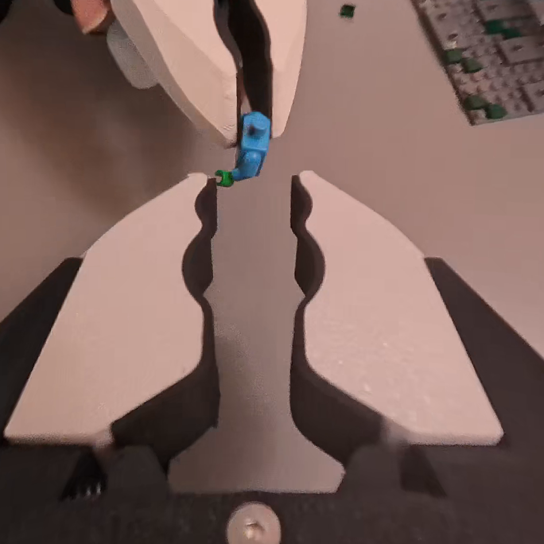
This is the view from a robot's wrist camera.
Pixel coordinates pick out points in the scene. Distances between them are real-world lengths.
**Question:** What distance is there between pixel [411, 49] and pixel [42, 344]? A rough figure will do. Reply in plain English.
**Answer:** Roughly 10 inches.

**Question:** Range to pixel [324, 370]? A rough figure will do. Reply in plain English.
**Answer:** Looks like 3 inches.

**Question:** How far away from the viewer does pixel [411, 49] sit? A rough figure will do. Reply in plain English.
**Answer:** It's about 10 inches away.

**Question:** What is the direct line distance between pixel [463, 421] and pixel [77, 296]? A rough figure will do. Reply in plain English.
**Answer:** 3 inches or so.

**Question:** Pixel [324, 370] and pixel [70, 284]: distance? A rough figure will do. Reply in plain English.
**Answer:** It comes to 2 inches.

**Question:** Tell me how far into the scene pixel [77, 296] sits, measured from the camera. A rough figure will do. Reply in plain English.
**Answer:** It's about 3 inches away.

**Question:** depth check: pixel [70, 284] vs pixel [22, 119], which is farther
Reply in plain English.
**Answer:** The more distant is pixel [22, 119].

